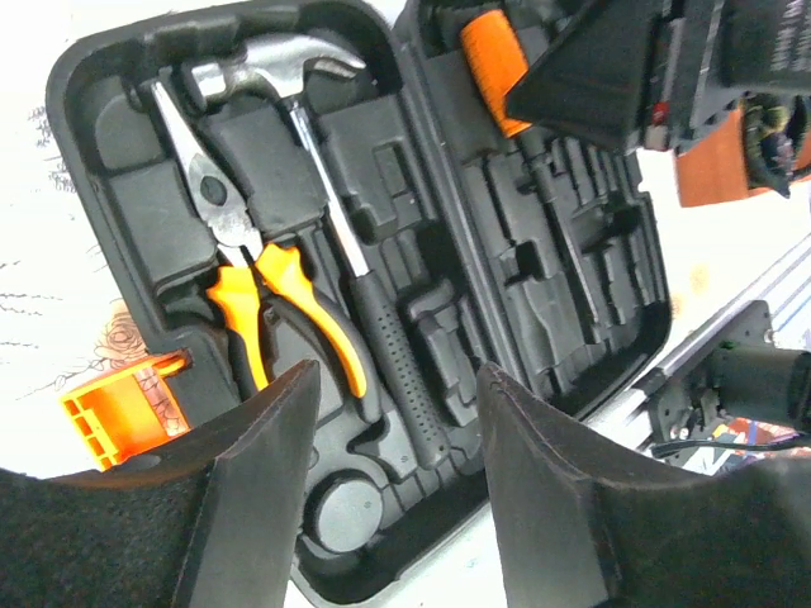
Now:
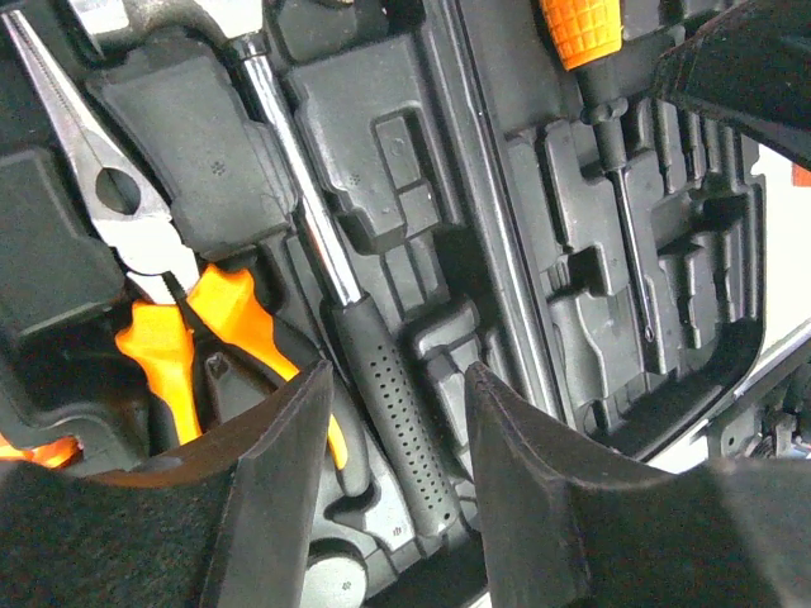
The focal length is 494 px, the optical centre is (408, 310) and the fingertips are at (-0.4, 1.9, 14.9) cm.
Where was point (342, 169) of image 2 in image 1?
[355, 179]
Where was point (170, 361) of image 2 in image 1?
[244, 306]
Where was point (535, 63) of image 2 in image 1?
[477, 114]
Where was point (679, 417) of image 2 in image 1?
[614, 380]
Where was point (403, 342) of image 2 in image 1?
[400, 307]
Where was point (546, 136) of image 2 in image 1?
[489, 162]
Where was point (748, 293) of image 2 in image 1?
[655, 281]
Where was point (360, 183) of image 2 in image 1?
[366, 188]
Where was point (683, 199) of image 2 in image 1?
[596, 213]
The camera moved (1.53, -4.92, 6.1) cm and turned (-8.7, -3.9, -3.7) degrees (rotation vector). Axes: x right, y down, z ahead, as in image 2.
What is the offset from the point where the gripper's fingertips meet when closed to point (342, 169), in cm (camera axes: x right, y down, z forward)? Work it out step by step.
In image 1: (355, 179)
Lens distortion: small
With the camera's turn undone = (355, 179) rotated by (8.7, 3.9, 3.7) degrees = (398, 93)
Disparity in y = 93 - 169 = -76 px
Pixels from centre = 93 - 310 = -217 px
Depth = (focal length * move down - pixels from centre * move ahead) / disparity = (494 * (-4.92) - (-217) * 6.1) / (-76) = (-2430.48 - (-1323.7)) / (-76) = -1106.78 / (-76) = 14.6 cm
Right of the camera = (x - centre x) * depth / focal length = (342 - 408) * 14.6 / 494 = -2.0 cm
Down from the camera = (y - centre y) * depth / focal length = (169 - 310) * 14.6 / 494 = -4.2 cm
Offset = (right, down, depth) - fingertips = (-2.0, -4.2, 14.6) - (-0.4, 1.9, 14.9) = (-1.6, -6.1, -0.3) cm
Would closing now pinch that exact spot? no
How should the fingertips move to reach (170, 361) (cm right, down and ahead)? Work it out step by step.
In image 1: (244, 306)
Lens distortion: small
With the camera's turn undone = (244, 306) rotated by (8.7, 3.9, 3.7) degrees = (282, 222)
Disparity in y = 222 - 361 = -139 px
Pixels from centre = 222 - 310 = -88 px
Depth = (focal length * move down - pixels from centre * move ahead) / disparity = (494 * (-4.92) - (-88) * 6.1) / (-139) = (-2430.48 - (-536.8)) / (-139) = -1893.68 / (-139) = 13.6 cm
Right of the camera = (x - centre x) * depth / focal length = (170 - 408) * 13.6 / 494 = -6.6 cm
Down from the camera = (y - centre y) * depth / focal length = (361 - 310) * 13.6 / 494 = 1.4 cm
Offset = (right, down, depth) - fingertips = (-6.6, 1.4, 13.6) - (-0.4, 1.9, 14.9) = (-6.2, -0.5, -1.3) cm
Would closing now pinch that exact spot? no
